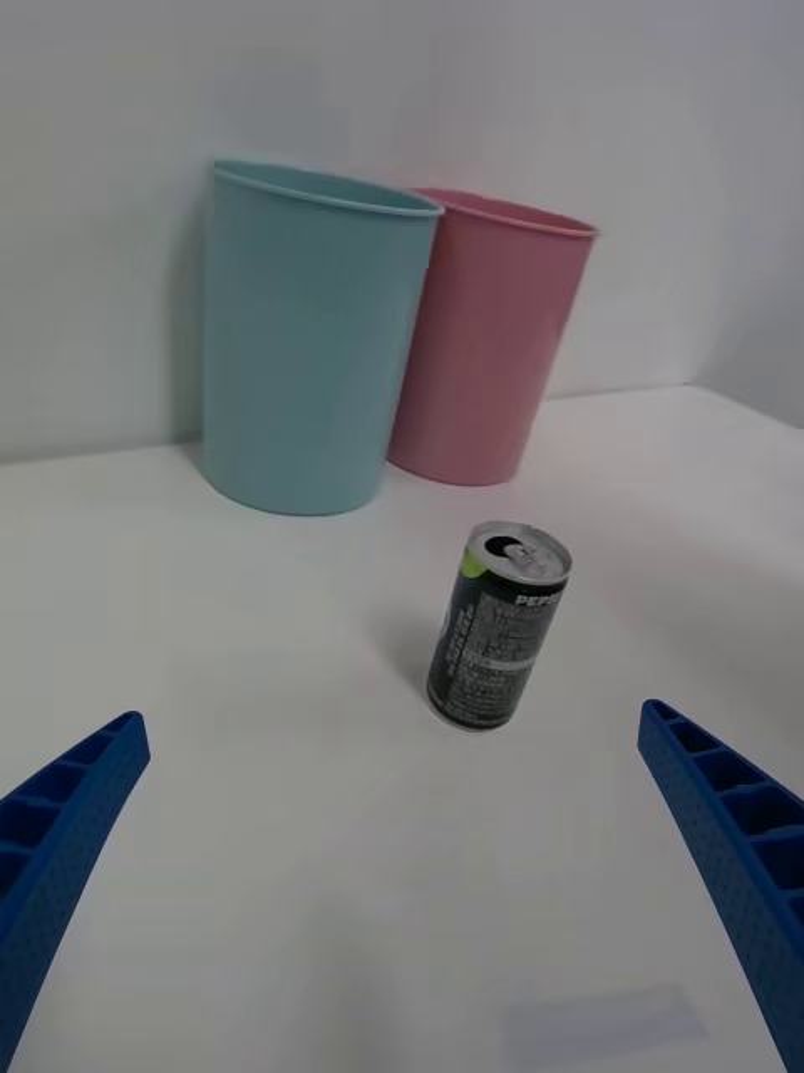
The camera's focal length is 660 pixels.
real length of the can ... 11.1 cm
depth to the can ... 31.8 cm
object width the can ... 5.1 cm
